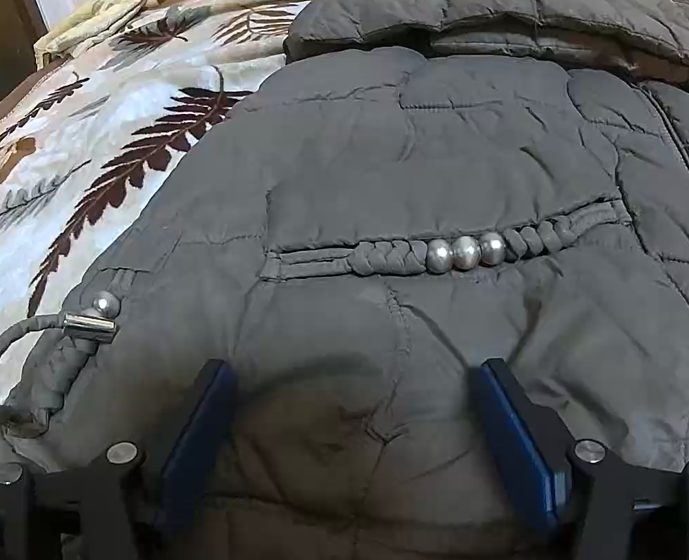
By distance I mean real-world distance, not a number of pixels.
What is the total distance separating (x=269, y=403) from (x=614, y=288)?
10.5cm

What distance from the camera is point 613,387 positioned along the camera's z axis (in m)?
0.09

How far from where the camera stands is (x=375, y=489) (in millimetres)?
91

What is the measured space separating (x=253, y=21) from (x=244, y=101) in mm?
301

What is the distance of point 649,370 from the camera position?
0.293ft

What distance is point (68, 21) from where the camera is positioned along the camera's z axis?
58.4 centimetres

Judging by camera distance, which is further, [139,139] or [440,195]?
[139,139]

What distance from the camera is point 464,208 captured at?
143 mm

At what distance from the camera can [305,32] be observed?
10.52 inches

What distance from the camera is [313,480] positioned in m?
0.10

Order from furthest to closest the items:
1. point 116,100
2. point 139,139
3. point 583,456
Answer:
point 116,100, point 139,139, point 583,456

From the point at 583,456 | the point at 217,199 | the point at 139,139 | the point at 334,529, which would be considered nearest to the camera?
the point at 583,456

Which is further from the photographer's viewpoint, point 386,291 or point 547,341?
point 386,291

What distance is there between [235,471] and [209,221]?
0.10 m

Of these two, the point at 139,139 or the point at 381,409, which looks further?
the point at 139,139

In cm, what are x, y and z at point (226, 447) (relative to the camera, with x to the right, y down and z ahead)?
(-3.1, 4.5, 10.4)

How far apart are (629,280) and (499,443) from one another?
0.07 meters

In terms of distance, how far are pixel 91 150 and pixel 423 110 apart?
0.23m

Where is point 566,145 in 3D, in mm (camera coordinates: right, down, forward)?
(98, -58, 162)

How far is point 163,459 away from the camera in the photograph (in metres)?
0.07

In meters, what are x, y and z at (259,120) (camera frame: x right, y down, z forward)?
(-0.045, -0.083, 0.208)

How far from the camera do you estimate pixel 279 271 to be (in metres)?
0.14

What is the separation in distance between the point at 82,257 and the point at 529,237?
20.9 centimetres
